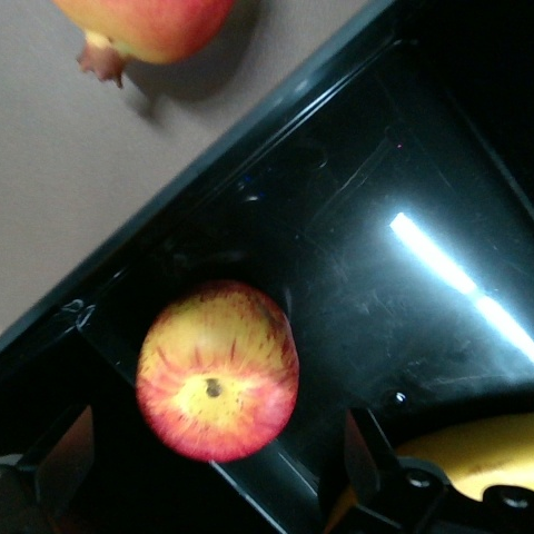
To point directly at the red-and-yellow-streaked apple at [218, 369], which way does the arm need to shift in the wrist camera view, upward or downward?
up

